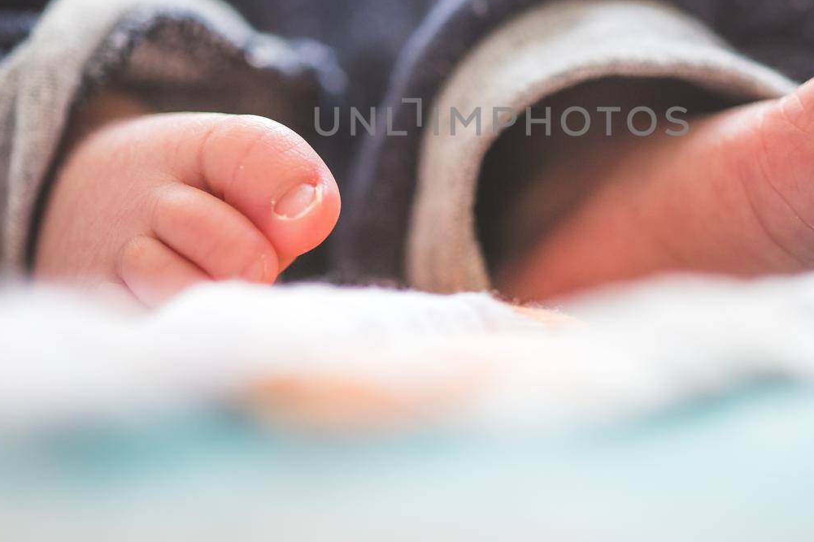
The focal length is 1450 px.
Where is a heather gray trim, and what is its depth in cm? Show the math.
Position in the image: (534, 80)
Endpoints: (409, 230), (680, 11)
Size in the image = sqrt((680 - 409)^2 + (230 - 11)^2) = 348 px
Real size: about 4.5 cm
Distance from the camera = focal length * real size / size in the image = 1450 * 4.5 / 348 = 18.8 cm
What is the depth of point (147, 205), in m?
0.16
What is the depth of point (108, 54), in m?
0.18
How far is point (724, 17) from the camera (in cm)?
20.7
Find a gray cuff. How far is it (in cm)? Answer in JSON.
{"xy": [72, 63], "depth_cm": 18.3}
